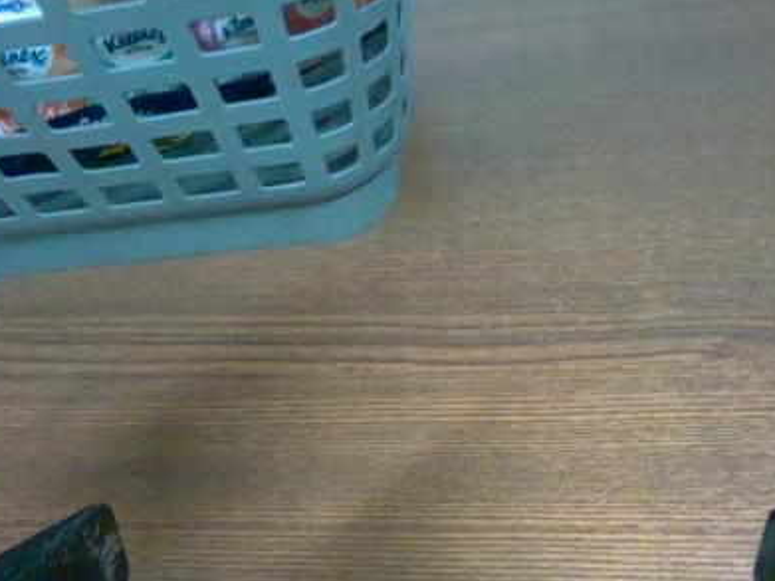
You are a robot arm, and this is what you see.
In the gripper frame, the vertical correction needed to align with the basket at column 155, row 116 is 3.3 cm up.
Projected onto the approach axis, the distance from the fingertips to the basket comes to 19.5 cm.
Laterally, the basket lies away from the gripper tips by 11.7 cm left.
